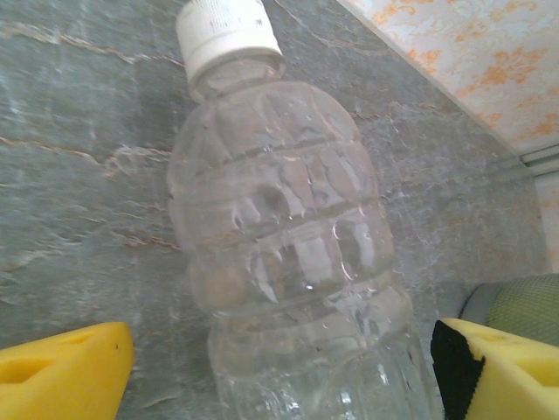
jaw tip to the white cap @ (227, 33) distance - 8.5 centimetres
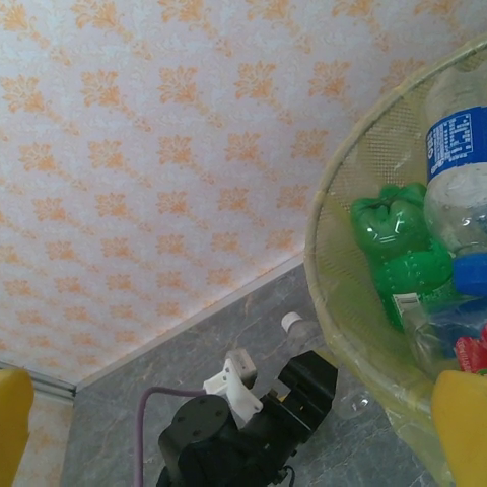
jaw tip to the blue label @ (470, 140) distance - 23.2 centimetres
